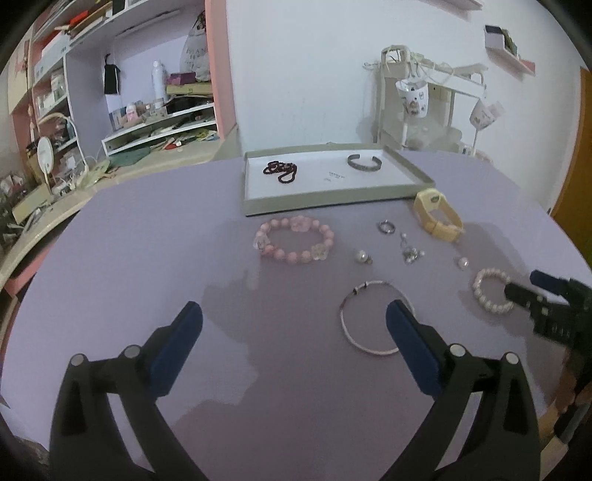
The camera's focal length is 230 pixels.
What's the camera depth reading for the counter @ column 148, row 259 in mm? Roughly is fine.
241 mm
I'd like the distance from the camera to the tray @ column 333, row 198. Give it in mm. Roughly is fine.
293 mm
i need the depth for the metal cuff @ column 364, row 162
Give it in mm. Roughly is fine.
417 mm
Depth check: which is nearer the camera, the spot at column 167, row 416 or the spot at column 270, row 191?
the spot at column 167, row 416
